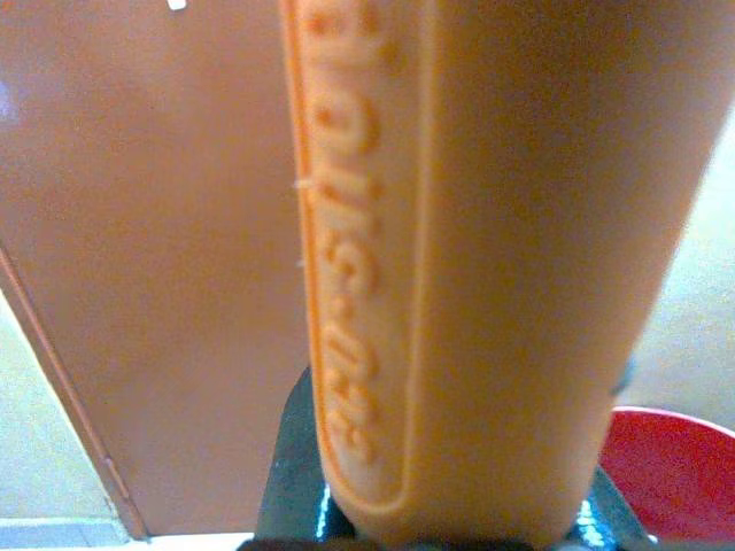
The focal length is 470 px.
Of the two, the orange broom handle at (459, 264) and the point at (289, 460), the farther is the point at (289, 460).
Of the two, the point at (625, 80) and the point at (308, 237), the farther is the point at (308, 237).
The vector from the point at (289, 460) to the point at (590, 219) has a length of 6 centimetres.
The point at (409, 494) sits 6 centimetres from the camera.
